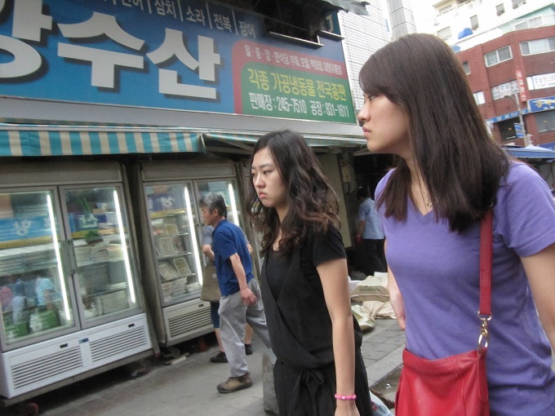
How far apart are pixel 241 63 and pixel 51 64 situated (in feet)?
10.2

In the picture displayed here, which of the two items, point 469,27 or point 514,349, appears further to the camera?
point 469,27

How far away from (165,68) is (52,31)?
147cm

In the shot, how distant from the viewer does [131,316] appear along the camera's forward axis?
5320 millimetres

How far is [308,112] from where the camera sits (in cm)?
824

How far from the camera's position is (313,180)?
85.7 inches

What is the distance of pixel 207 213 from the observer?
4.58 metres

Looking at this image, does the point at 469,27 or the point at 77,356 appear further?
the point at 469,27

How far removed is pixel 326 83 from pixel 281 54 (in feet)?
3.95

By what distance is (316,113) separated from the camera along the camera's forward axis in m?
8.41

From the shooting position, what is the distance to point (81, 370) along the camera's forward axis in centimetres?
478

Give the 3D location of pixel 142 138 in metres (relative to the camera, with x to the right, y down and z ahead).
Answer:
(-1.43, -0.74, 4.76)

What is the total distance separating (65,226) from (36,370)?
150 cm

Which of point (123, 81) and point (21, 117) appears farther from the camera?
point (123, 81)

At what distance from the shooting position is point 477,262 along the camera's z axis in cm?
114

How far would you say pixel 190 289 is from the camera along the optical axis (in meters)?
6.16

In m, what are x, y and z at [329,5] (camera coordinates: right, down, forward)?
(0.98, -3.83, 8.51)

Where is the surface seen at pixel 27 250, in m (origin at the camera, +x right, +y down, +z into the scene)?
(-2.66, 0.45, 4.78)

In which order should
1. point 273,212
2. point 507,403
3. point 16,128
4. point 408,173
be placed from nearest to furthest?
point 507,403 → point 408,173 → point 273,212 → point 16,128

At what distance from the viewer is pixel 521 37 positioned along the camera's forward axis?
3659 centimetres

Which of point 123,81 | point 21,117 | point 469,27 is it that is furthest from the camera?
point 469,27

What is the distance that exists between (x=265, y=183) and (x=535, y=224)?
4.25 feet

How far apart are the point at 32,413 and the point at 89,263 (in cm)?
162
